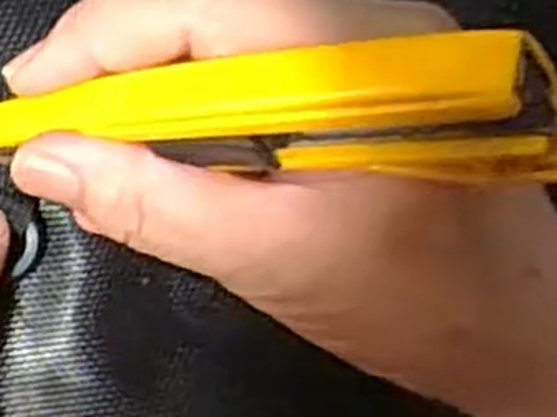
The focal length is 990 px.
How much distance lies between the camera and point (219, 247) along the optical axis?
8.62 inches

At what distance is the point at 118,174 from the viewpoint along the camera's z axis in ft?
0.700

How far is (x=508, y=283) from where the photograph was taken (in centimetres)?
22.2

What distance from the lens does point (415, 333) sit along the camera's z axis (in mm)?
224

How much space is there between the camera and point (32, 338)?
0.934 ft

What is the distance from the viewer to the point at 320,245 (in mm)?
218

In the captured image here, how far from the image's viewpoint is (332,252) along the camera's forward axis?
21.8 centimetres

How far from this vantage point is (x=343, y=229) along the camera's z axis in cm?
21.6

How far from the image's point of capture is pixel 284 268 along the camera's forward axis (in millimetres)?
220
